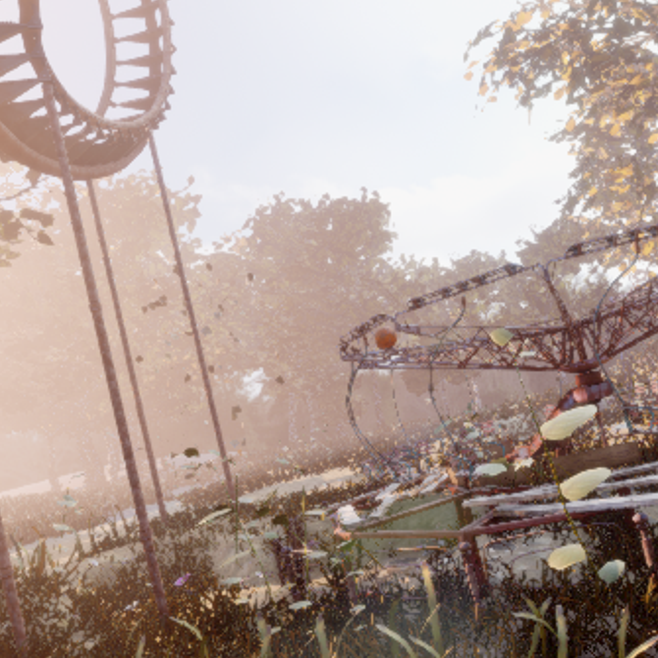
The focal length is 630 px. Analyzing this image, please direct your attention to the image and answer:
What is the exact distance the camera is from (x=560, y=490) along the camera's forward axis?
513cm

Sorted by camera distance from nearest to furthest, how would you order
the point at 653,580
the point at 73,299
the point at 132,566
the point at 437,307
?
the point at 653,580 → the point at 132,566 → the point at 73,299 → the point at 437,307

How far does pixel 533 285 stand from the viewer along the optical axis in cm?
6845

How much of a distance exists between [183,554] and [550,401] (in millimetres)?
29209

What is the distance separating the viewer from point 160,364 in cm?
7006

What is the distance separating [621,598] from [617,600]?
0.20ft

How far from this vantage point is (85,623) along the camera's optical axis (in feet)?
39.7

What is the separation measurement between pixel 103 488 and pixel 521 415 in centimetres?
3760

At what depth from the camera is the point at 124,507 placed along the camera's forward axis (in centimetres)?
4436

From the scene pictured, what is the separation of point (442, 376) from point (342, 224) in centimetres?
2310

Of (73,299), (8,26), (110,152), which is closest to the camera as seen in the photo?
(8,26)

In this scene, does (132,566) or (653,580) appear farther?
(132,566)

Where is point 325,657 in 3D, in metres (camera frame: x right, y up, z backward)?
(-0.01, -2.94, -5.47)

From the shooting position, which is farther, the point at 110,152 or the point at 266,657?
the point at 110,152

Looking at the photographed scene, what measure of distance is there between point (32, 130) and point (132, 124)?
547 centimetres

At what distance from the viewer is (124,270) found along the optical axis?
7416cm

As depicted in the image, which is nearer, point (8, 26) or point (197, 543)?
point (8, 26)

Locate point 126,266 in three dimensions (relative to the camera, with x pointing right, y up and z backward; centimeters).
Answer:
(-2115, 643, -7409)

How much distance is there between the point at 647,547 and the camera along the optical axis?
5885 mm

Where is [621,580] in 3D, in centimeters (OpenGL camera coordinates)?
(318, -273, -620)

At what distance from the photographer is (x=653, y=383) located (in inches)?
607

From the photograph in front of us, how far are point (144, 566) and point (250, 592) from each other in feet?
17.4

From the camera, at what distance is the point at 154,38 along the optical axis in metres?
23.4
